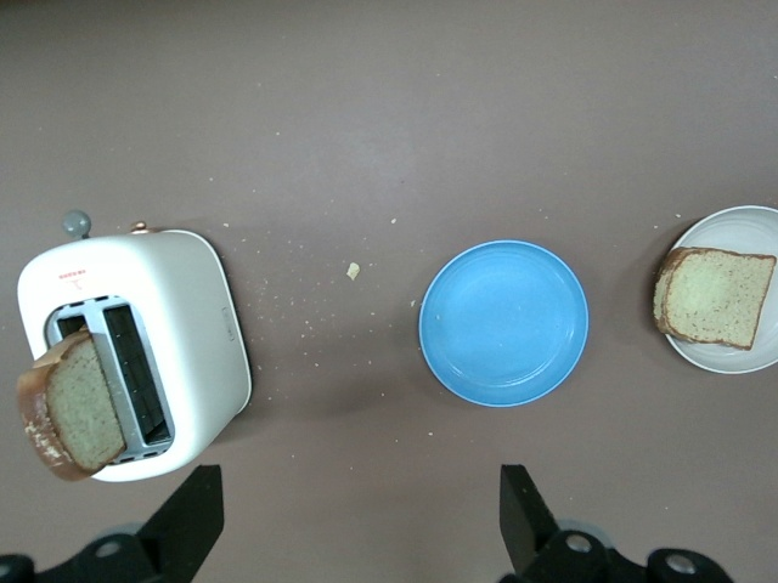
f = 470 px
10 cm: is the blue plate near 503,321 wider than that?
Yes
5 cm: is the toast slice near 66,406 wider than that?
Yes
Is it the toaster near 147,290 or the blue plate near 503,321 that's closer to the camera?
toaster
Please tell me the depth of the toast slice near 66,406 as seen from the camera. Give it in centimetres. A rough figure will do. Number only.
36
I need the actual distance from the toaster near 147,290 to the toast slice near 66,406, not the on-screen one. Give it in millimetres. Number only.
108
